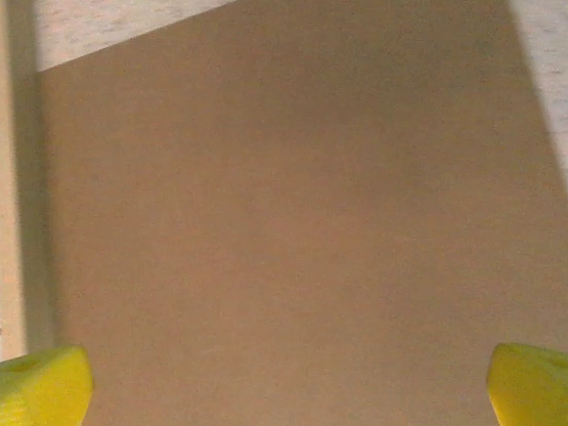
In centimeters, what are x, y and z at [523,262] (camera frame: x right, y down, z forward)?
(11.6, 2.4, 19.4)

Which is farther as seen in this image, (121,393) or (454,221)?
(121,393)

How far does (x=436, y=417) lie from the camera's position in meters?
0.194

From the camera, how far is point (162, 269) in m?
0.242

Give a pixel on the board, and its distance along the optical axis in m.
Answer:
(291, 222), 0.226 m

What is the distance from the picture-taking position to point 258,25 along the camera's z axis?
0.814 feet

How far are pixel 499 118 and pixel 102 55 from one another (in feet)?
0.835

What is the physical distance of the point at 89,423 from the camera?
0.784 ft

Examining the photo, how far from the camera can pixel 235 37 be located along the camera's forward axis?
251 mm

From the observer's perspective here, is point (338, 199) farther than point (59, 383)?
Yes

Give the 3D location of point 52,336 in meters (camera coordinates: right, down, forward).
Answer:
(-0.150, 0.080, 0.255)

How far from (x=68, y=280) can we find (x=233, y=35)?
0.624 feet

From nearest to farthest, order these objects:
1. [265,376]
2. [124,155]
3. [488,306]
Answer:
[488,306] → [265,376] → [124,155]

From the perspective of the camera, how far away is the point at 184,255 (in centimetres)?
24.0

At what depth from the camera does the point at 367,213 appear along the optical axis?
216 millimetres

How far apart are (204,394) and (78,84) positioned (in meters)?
0.223

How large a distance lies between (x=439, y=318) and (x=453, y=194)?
6.4 centimetres

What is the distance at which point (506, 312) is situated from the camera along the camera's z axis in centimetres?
19.3
